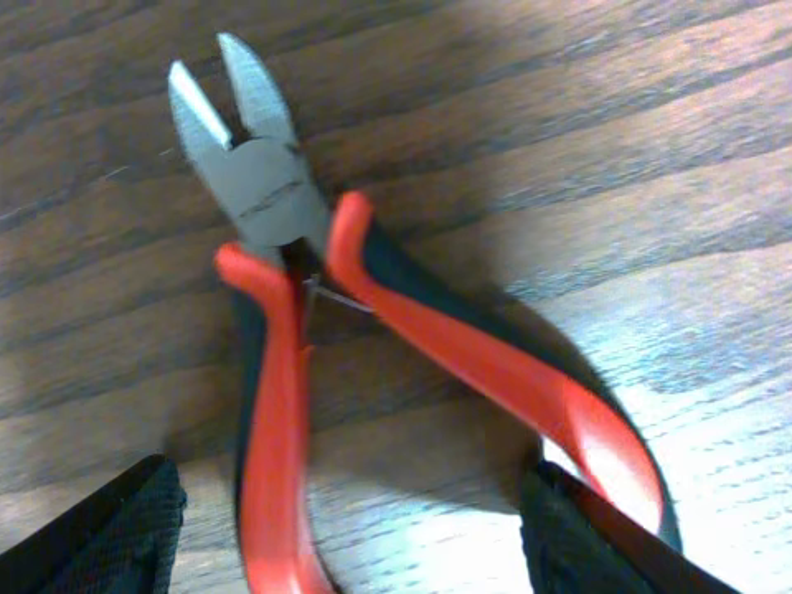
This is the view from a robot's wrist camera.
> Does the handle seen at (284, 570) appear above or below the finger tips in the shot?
below
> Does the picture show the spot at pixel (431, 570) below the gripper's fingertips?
yes
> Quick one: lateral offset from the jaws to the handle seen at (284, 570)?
11 millimetres left
